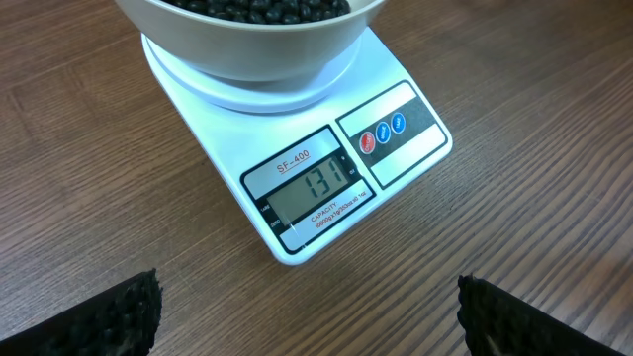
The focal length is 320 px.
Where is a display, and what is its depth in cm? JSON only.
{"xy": [321, 181], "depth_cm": 20.0}
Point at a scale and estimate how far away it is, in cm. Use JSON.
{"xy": [319, 139], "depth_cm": 20.5}
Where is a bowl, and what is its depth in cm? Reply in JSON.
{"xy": [238, 50], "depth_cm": 13.6}
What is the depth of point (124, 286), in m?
0.080
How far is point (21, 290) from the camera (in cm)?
16.8
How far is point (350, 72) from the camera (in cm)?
22.4
